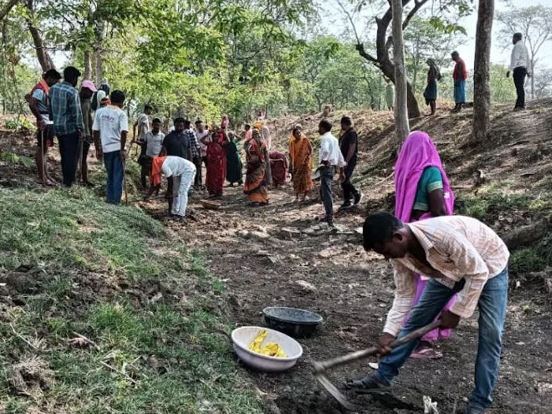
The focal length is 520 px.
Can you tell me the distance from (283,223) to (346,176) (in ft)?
4.73

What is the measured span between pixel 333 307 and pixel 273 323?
1173 millimetres

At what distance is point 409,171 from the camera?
12.8 ft

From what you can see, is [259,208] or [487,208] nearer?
[487,208]

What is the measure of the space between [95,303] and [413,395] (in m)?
2.15

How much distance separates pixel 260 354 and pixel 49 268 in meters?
1.61

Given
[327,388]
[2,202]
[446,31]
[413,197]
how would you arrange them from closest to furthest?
[327,388] → [413,197] → [2,202] → [446,31]

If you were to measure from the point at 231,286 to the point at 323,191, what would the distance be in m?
3.44

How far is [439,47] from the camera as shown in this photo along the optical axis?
33648 millimetres

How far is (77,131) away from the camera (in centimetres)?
686

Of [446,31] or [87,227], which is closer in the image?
[87,227]

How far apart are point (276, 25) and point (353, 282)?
349 cm

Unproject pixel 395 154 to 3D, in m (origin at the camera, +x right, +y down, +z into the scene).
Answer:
(2.80, -1.23, 12.13)

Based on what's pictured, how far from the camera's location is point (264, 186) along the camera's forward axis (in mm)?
11317

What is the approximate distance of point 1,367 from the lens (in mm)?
2472

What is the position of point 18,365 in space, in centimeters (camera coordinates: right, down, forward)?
(-125, 77, 252)

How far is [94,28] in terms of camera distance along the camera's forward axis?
804cm

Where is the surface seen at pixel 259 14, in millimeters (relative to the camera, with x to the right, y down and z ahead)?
(-235, -2729, 7202)

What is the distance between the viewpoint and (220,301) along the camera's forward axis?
4591 millimetres

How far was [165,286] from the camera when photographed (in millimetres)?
4224

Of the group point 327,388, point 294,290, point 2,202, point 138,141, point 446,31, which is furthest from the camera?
point 138,141

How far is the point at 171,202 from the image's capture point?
845 cm

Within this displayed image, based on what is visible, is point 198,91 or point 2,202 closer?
point 2,202
